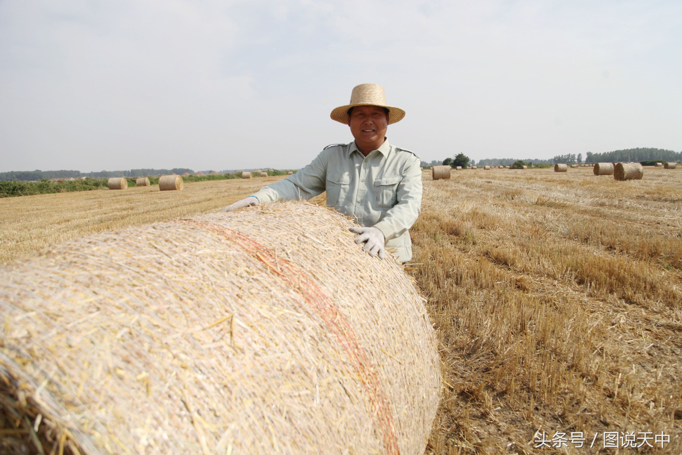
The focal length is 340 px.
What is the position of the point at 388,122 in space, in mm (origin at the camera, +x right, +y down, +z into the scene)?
(485, -1076, 3523)

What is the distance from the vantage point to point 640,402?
2.47 m

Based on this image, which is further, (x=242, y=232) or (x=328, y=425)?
(x=242, y=232)

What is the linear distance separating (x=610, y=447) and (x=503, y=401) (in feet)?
2.16

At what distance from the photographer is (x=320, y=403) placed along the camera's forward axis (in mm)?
1428

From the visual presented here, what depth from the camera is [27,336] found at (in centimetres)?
98

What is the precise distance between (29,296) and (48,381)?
0.33 meters

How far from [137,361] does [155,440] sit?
0.77 feet

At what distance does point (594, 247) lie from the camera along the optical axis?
5824 millimetres

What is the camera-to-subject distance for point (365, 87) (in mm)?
3121

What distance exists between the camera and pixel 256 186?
73.4ft

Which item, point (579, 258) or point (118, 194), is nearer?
point (579, 258)

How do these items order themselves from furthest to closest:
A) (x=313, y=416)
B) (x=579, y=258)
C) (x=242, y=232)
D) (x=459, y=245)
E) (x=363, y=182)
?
(x=459, y=245)
(x=579, y=258)
(x=363, y=182)
(x=242, y=232)
(x=313, y=416)

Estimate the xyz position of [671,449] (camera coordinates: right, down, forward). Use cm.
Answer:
(201, 135, 210)

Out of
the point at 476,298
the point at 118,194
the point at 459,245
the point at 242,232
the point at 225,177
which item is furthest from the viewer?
the point at 225,177

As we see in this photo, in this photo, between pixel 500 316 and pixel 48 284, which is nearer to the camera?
pixel 48 284

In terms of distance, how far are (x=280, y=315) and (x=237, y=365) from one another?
292mm

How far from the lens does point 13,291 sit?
1.10 m

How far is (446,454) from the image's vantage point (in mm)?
2324

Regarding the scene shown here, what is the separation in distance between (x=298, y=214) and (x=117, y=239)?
3.52 feet

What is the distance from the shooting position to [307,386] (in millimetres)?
1426

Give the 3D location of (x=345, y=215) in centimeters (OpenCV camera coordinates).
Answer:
(4, -11, 325)

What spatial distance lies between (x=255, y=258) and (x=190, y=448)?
831 mm
